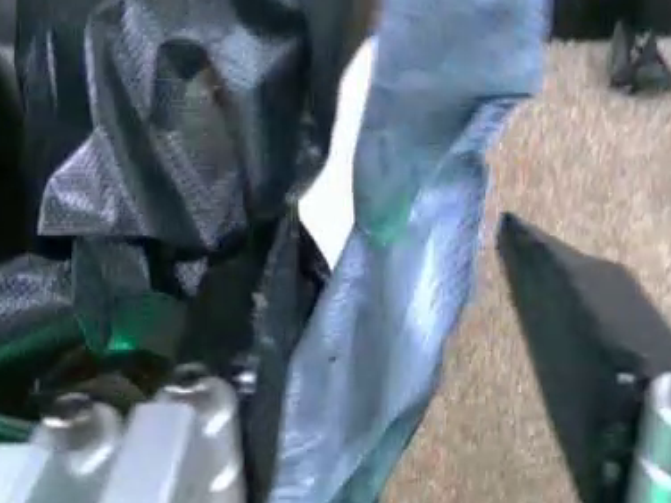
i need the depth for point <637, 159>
0.458 m
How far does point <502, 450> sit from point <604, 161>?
0.208 m
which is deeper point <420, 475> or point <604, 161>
point <604, 161>
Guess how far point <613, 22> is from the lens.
0.508 m
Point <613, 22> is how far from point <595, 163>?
0.115 m
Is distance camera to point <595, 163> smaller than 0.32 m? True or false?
false
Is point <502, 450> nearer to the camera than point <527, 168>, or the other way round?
point <502, 450>
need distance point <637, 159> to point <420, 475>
0.264 m
